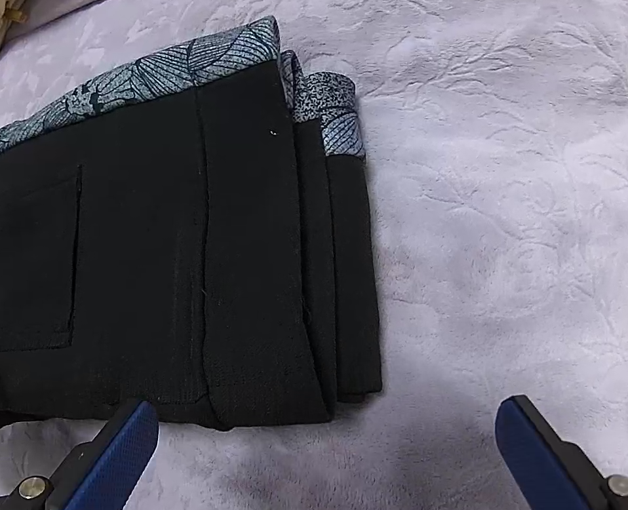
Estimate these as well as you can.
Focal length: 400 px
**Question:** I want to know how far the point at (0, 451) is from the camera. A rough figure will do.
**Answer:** Roughly 23cm.

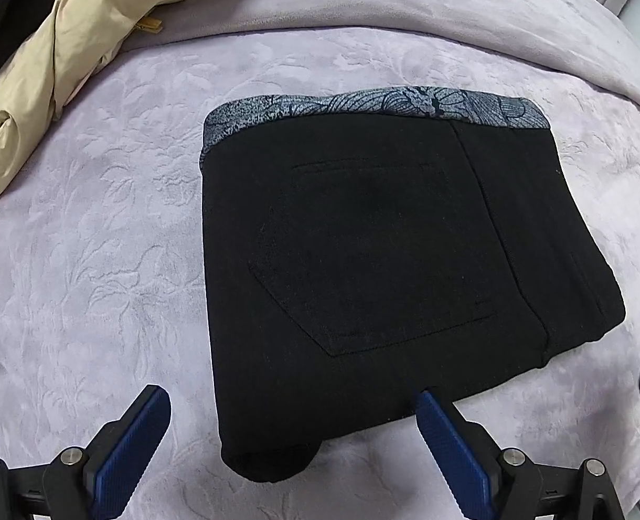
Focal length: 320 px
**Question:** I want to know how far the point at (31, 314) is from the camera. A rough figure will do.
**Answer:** Roughly 20cm.

